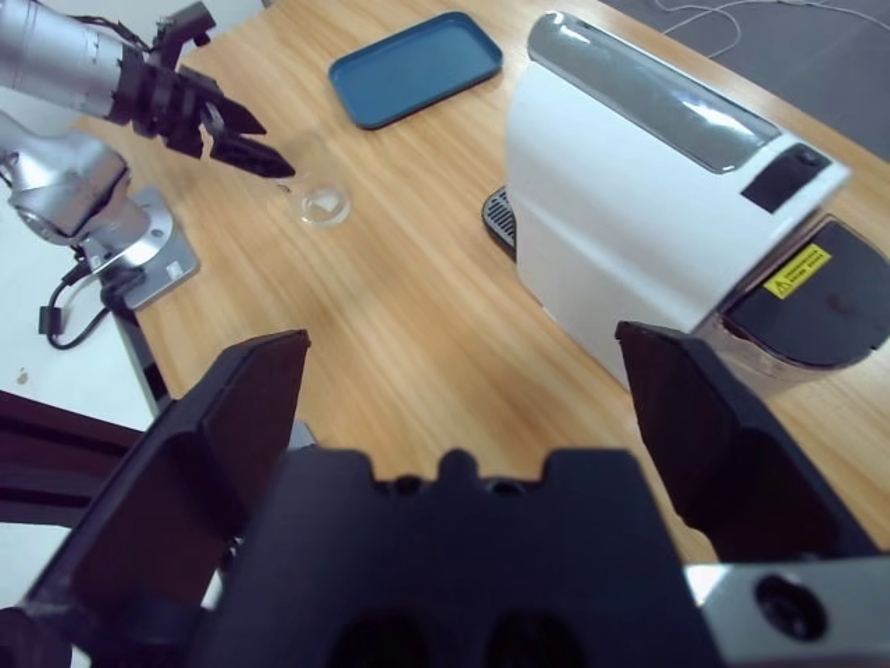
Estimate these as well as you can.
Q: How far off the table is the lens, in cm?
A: 39.9 cm
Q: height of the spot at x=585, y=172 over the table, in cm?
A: 18.9 cm
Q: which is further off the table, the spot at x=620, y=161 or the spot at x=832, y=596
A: the spot at x=832, y=596
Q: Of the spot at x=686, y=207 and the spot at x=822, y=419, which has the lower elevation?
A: the spot at x=822, y=419
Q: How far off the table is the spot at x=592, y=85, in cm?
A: 21.9 cm
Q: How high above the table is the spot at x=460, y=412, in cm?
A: 0.0 cm
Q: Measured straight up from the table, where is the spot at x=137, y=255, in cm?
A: 2.2 cm
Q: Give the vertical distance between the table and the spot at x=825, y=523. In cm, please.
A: 32.4 cm
